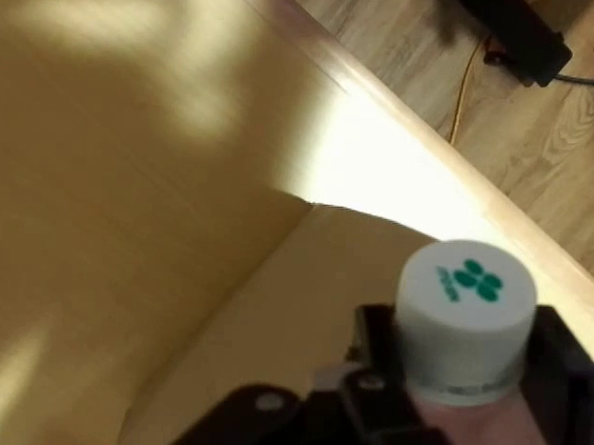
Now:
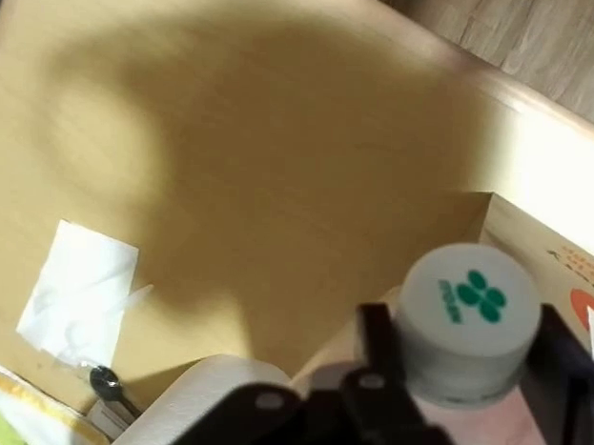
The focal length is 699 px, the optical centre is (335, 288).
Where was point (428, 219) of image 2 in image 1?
[222, 223]
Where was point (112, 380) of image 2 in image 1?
out of view
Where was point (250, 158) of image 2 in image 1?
out of view
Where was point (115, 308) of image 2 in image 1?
out of view
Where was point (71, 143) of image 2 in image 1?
out of view
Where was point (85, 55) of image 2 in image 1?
out of view
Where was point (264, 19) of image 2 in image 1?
out of view
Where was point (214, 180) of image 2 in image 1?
out of view
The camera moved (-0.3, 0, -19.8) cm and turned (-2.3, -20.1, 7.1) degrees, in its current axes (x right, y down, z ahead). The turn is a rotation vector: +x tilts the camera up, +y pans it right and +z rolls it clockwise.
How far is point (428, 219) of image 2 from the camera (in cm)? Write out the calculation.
Match in image 1: (222, 223)
Lens distortion: small
With the camera's turn undone = (222, 223) rotated by (2.3, 20.1, -7.1) degrees = (460, 193)
Shift in x = 460 - 428 = 32 px
Pixels from centre = 460 - 335 = 125 px
Depth = (focal length * move right - pixels from centre * move ahead) / shift = (699 * (-0.3) - 125 * (-19.8)) / 32 = (-209.7 - (-2475)) / 32 = 2265.3 / 32 = 70.8 cm
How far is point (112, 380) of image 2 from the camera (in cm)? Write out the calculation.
Match in image 1: out of view, so can't triangulate
Depth: about 83.0 cm
